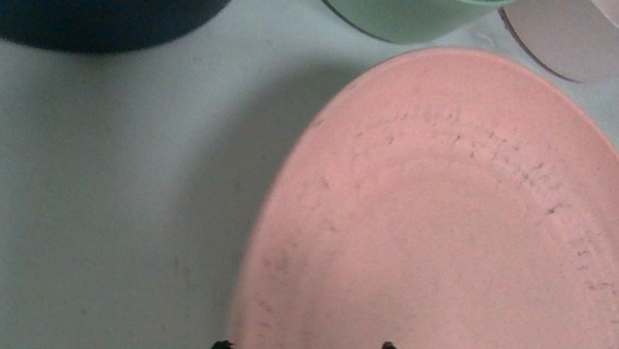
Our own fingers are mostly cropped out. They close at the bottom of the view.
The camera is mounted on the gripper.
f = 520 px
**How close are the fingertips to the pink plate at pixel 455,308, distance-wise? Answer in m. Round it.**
Looks like 0.12 meters.

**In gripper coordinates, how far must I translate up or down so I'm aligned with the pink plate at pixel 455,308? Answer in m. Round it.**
It's 0.05 meters down.

